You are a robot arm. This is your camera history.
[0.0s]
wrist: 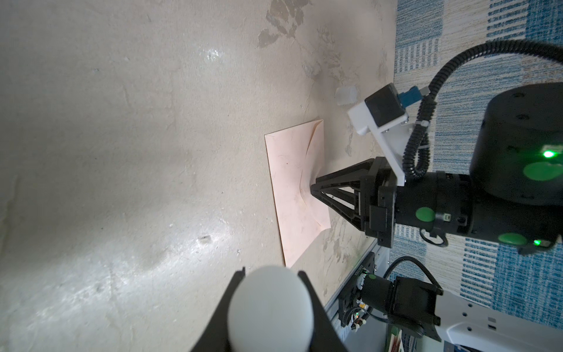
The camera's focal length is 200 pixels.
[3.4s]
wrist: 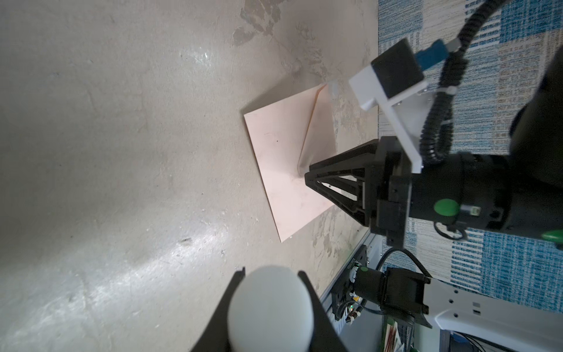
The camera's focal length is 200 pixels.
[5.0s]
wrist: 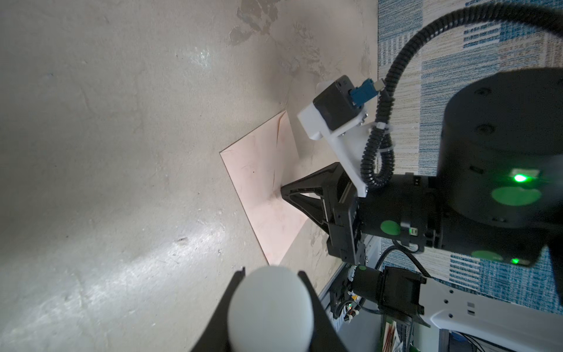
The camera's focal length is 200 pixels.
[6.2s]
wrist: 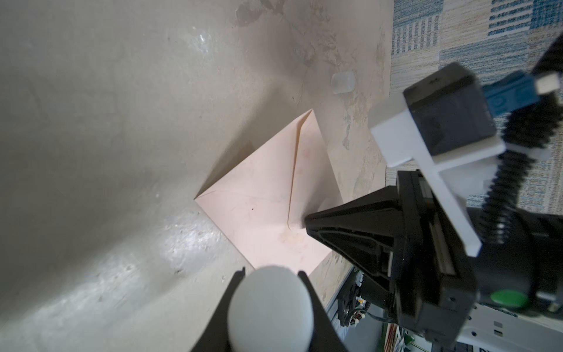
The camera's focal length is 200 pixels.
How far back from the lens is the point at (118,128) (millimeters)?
104 millimetres.
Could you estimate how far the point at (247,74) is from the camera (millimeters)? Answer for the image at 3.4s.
207 millimetres.
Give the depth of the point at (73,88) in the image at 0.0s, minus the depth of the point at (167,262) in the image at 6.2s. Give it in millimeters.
-24 millimetres.
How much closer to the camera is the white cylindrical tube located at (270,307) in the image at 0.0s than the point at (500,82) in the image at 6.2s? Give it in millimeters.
31 millimetres.
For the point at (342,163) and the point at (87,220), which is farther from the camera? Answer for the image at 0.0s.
The point at (342,163).
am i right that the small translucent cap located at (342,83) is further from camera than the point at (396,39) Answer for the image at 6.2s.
No.
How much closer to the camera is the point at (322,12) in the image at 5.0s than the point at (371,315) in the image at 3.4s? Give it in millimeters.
289 millimetres.
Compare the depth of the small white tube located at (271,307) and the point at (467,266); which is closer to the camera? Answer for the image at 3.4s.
The small white tube located at (271,307).
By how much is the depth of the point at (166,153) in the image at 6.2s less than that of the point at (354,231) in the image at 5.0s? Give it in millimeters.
53 millimetres.
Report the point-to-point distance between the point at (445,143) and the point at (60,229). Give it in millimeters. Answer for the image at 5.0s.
229 millimetres.
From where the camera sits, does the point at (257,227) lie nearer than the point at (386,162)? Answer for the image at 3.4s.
No.
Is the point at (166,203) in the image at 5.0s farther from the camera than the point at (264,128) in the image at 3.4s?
No.
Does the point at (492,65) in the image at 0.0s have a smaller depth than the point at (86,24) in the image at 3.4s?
No.
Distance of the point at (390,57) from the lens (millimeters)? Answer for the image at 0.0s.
527 millimetres.
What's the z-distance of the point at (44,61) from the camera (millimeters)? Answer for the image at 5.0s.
105 millimetres.
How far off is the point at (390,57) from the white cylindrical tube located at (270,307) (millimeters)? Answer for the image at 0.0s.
653 millimetres.
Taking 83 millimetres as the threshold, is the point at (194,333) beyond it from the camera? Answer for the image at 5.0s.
Yes.
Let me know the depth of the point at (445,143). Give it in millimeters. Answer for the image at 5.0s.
116 millimetres.
